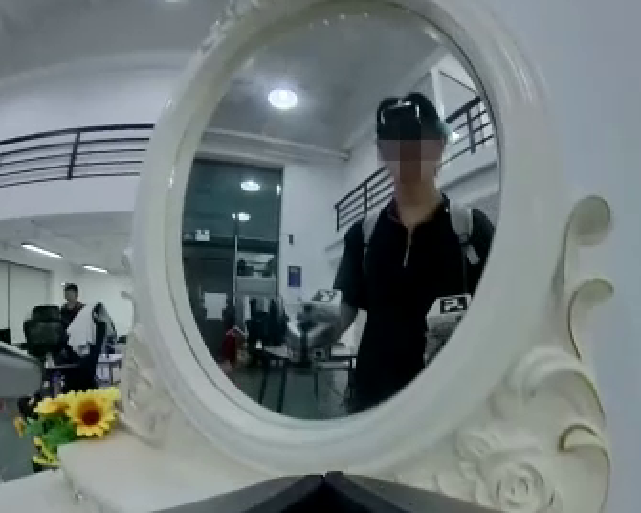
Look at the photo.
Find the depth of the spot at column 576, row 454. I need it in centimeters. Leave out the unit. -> 14.1
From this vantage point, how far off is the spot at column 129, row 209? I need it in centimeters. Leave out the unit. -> 316.9
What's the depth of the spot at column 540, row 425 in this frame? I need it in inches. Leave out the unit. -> 6.4
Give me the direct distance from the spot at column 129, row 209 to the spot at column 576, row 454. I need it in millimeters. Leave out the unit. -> 3969
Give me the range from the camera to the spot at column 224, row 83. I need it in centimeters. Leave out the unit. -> 45.1
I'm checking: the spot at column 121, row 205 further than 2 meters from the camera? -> Yes.
